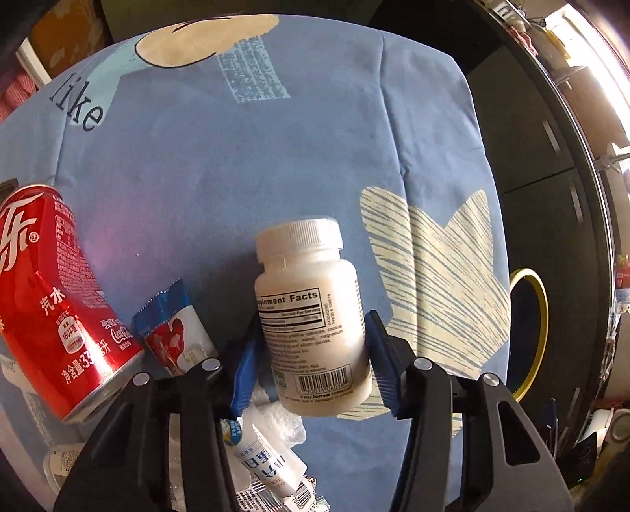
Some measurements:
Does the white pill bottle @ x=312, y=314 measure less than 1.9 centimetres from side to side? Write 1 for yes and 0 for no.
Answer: 0
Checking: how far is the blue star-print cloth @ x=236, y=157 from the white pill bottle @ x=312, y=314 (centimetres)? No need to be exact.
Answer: approx. 10 centimetres
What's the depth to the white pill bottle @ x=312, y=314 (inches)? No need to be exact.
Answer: approx. 4 inches
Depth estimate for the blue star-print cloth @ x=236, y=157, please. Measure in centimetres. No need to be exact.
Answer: approx. 13 centimetres
